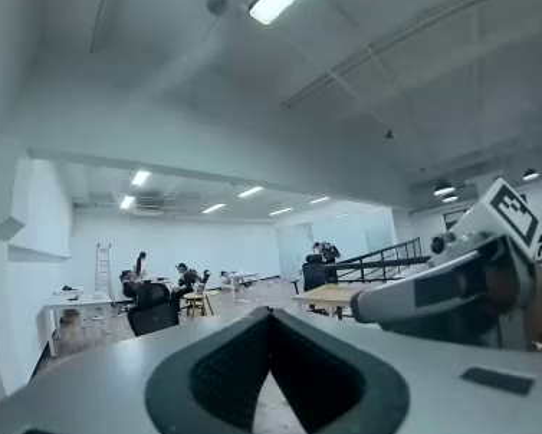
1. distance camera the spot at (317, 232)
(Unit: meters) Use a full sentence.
Measured from the camera, the spot at (317, 232) is 5.691 m away.
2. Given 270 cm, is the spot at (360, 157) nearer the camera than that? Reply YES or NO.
NO.
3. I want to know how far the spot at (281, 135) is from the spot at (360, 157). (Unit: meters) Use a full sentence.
The actual distance between the spot at (281, 135) and the spot at (360, 157) is close to 2.647 m.
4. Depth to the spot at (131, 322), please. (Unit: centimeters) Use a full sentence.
The camera is separated from the spot at (131, 322) by 129.0 cm.
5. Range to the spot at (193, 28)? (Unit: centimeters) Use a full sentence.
Looking through the camera, the spot at (193, 28) is about 151.3 cm away.
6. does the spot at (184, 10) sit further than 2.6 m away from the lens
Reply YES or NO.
NO.
